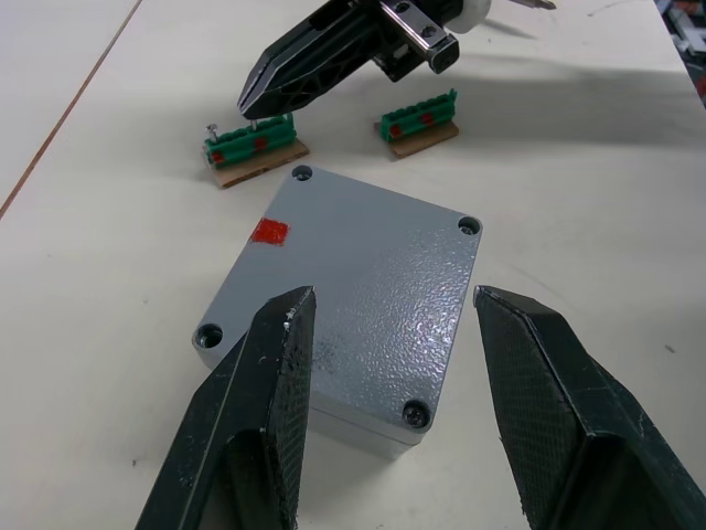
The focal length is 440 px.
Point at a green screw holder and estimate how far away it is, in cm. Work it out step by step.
Position in the image: (248, 142)
Endpoints: (205, 156), (293, 128)
Apparent span = sqrt((293 - 205)^2 + (156 - 128)^2) = 92 px
True span: about 4.8 cm
Distance from the camera = focal length * true span / apparent span = 440 * 4.8 / 92 = 23.0 cm
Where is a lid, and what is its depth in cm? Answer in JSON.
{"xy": [364, 276], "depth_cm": 13.6}
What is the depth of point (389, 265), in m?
0.139
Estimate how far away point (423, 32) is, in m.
0.181
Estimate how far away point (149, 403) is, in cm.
16.6
